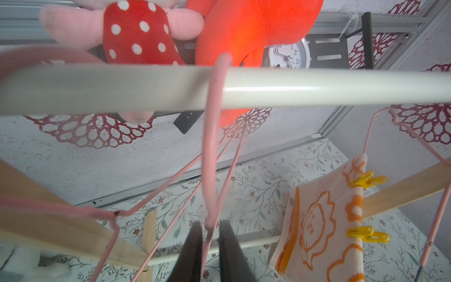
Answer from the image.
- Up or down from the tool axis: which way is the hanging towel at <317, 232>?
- Go down.
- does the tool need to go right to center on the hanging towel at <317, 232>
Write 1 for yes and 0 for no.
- 1
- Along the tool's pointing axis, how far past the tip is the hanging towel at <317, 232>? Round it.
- It's 15 cm.
